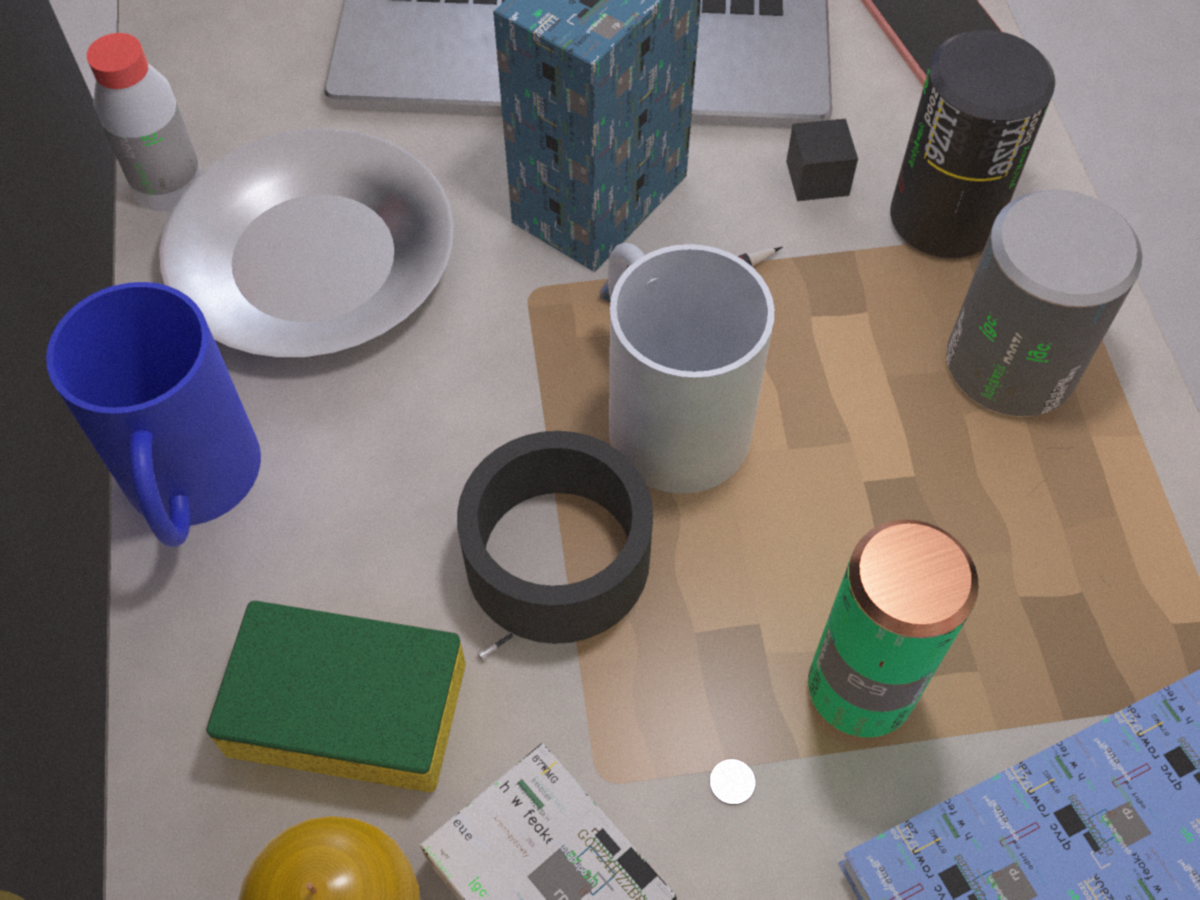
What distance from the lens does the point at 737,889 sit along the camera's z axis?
0.612 metres

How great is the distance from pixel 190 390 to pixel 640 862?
29.8cm

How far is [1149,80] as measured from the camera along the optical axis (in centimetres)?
203.4

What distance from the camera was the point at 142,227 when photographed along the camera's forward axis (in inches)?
31.85

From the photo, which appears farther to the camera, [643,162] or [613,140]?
[643,162]

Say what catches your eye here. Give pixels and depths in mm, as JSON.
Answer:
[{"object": "mug", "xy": [691, 333], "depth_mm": 718}, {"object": "coin", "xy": [732, 782], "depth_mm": 635}]

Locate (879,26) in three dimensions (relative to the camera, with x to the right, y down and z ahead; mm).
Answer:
(187, -283, 894)

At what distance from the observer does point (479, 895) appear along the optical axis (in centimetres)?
58.3

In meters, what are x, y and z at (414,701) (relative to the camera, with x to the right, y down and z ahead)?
(-0.086, 0.117, 0.620)

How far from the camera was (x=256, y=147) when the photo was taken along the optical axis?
2.668 feet

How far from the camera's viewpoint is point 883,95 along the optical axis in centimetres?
86.4

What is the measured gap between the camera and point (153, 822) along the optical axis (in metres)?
0.628

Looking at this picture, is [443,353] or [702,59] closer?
[443,353]

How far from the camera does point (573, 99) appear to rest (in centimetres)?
68.0

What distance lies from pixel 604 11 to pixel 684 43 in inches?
2.72

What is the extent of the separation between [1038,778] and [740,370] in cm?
23.3

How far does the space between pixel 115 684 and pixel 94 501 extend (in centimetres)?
46.9

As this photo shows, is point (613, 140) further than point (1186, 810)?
Yes
